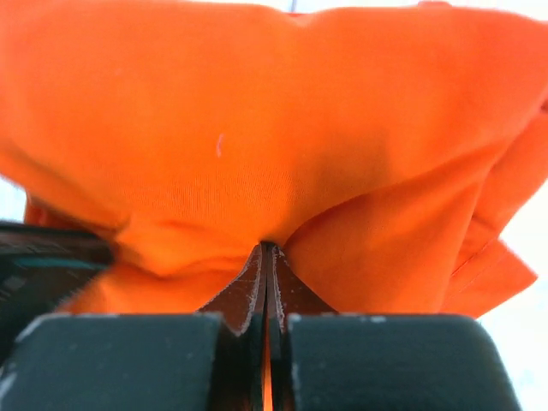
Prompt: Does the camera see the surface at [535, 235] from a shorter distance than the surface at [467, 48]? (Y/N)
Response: N.

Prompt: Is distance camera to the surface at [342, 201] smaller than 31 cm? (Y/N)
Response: Y.

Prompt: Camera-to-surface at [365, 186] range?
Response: About 12.9 cm.

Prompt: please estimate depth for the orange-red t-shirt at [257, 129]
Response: About 12.5 cm.

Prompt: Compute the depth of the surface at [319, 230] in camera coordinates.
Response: About 14.0 cm.

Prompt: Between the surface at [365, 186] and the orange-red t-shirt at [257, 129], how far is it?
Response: About 4.6 cm.

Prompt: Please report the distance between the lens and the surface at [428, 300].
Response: About 12.7 cm.

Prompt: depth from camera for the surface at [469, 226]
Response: About 13.7 cm.

